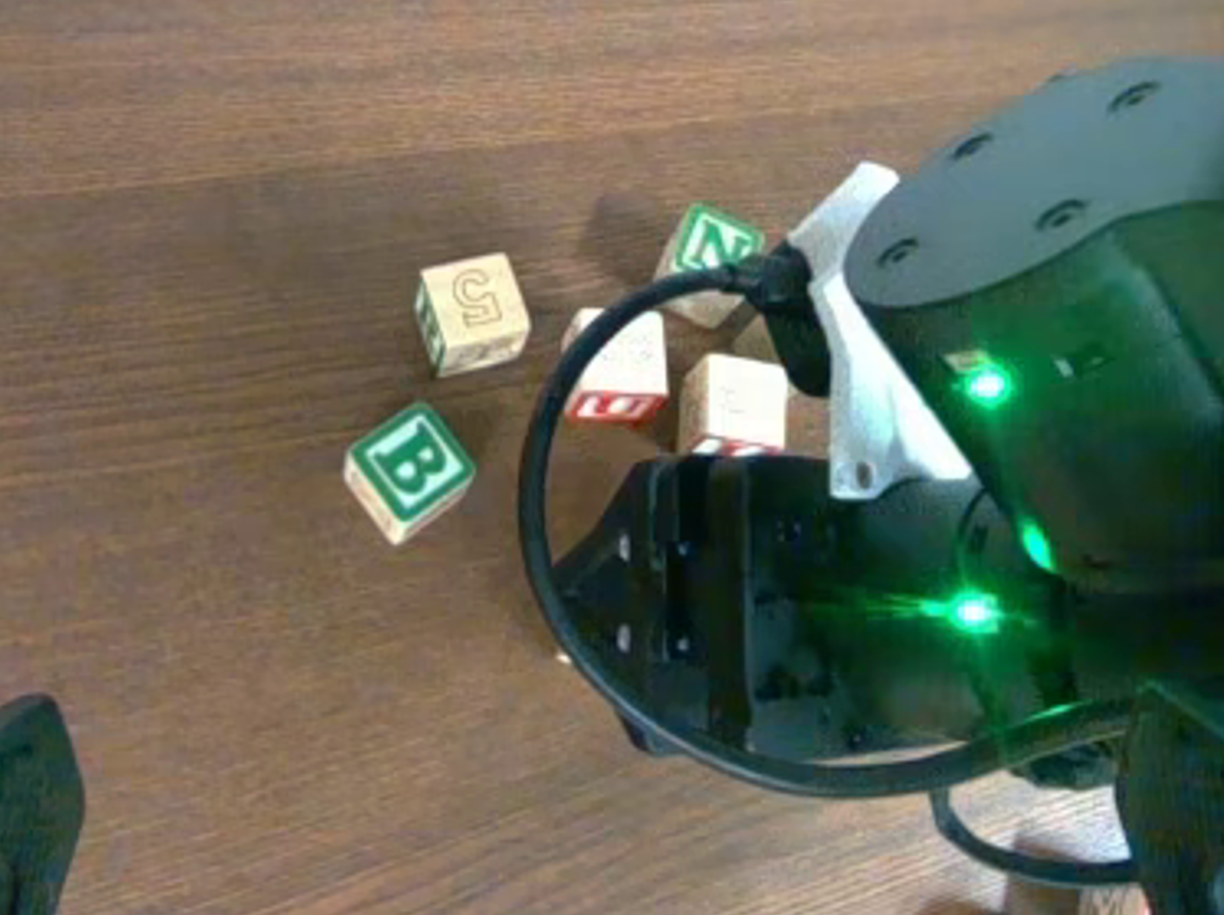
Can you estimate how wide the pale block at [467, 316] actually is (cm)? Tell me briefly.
Close to 3.5 cm.
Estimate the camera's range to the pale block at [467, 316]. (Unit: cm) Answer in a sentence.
It's roughly 35.6 cm from the lens.
